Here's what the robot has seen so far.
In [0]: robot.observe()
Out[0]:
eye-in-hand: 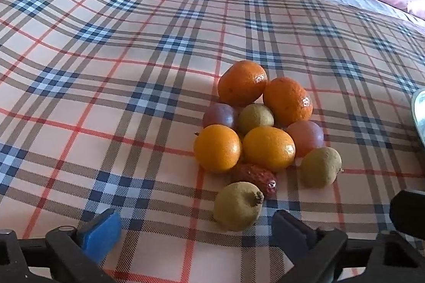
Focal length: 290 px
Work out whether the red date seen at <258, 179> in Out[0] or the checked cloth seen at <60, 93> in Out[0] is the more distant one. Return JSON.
{"result": "checked cloth"}
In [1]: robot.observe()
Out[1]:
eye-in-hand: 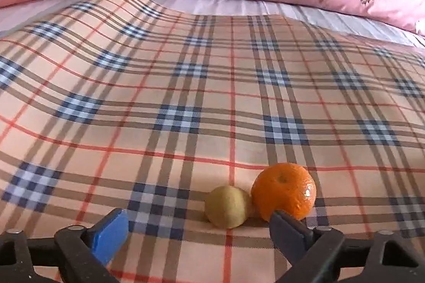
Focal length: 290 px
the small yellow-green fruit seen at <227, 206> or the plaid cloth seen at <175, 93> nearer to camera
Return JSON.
{"result": "small yellow-green fruit"}
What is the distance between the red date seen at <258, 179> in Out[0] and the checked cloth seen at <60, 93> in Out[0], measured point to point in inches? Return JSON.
{"result_in": 7.2}
